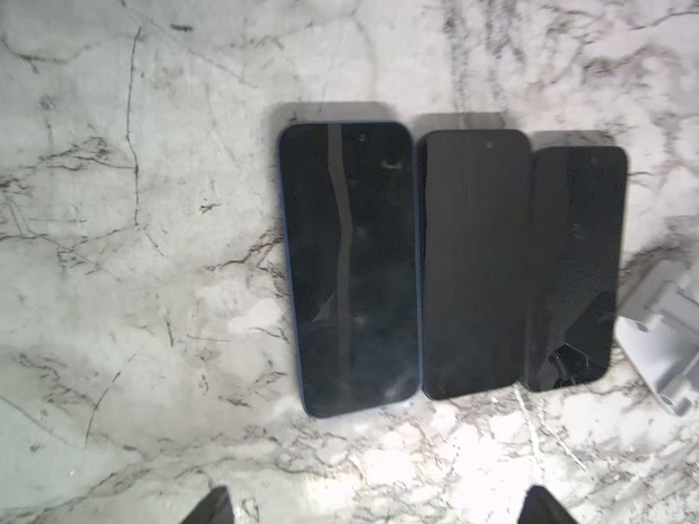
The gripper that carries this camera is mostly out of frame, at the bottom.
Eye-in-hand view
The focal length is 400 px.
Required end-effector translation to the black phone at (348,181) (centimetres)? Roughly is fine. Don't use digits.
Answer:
left by one centimetre / up by four centimetres / forward by fourteen centimetres
